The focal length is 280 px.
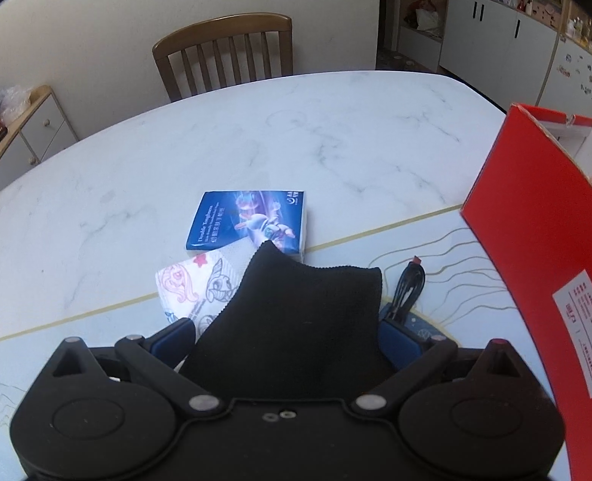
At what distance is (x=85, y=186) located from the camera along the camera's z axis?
25.7 cm

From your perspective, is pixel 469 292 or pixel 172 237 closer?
pixel 469 292

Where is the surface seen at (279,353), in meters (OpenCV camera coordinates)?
(-0.008, 0.056, 0.134)

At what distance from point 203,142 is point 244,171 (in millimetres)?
75

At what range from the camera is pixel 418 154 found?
0.827 ft

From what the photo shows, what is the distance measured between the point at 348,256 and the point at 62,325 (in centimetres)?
23.2

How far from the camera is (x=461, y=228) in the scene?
0.653ft

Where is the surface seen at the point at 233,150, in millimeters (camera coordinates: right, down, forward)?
(-60, -89, 264)

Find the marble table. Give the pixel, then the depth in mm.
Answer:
(257,122), 291 mm

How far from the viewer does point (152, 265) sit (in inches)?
7.56

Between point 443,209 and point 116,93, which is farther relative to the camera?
point 116,93

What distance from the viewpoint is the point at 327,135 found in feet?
0.886

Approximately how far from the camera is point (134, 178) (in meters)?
0.253

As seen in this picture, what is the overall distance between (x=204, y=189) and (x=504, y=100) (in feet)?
7.170

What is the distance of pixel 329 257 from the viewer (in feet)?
0.622

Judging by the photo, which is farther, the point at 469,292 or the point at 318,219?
the point at 318,219

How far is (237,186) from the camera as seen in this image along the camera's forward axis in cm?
23.4

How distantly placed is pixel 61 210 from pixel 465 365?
372 mm
